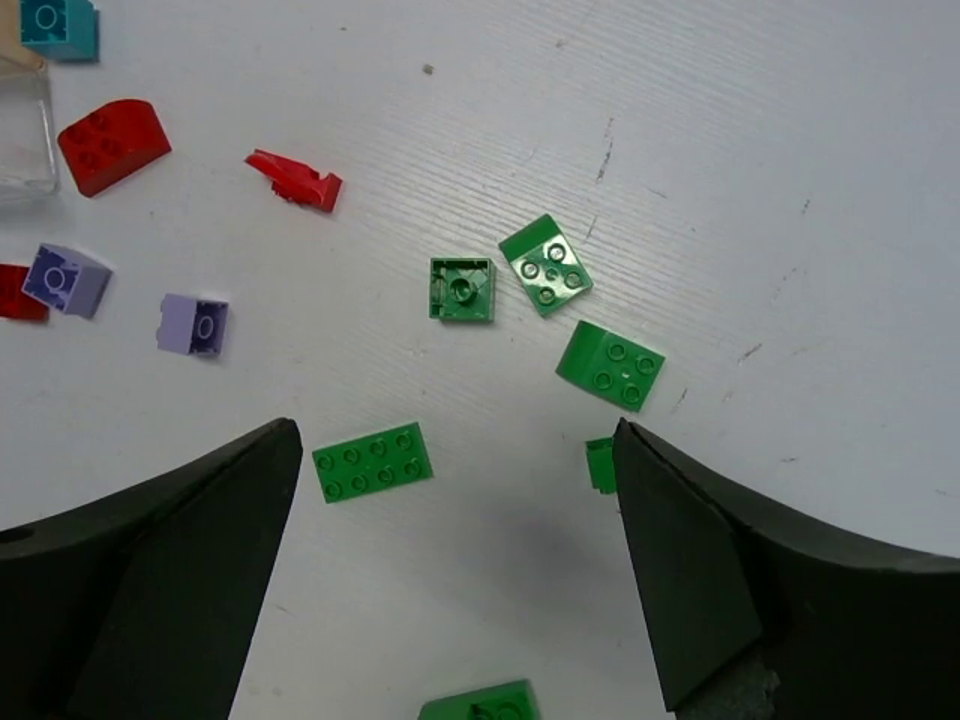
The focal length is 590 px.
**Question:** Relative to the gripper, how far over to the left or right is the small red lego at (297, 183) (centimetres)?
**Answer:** Left by 9.5 centimetres.

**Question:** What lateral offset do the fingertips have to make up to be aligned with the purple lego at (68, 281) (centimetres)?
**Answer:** Left by 23.8 centimetres.

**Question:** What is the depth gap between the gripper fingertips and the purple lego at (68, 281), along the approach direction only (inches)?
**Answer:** 6.8 inches.

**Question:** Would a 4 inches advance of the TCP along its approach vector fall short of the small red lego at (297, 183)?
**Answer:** Yes.

